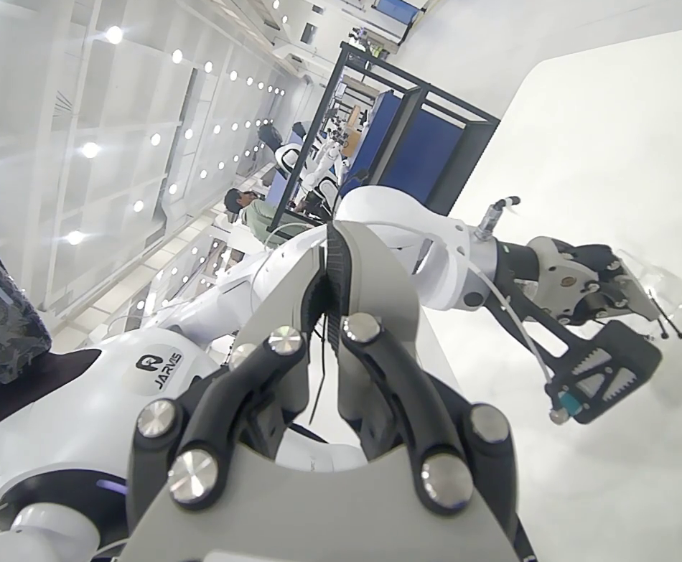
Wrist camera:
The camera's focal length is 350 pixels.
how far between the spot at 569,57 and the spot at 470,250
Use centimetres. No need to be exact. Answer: That's roughly 62 centimetres.
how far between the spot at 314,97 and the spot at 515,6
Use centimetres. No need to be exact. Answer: That's roughly 415 centimetres.
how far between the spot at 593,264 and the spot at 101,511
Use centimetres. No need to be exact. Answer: That's roughly 56 centimetres.
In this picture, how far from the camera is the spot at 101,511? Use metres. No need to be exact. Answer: I'd say 0.37 metres.
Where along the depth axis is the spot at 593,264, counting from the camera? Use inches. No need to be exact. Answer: Close to 11 inches.
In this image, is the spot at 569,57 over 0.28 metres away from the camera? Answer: Yes.
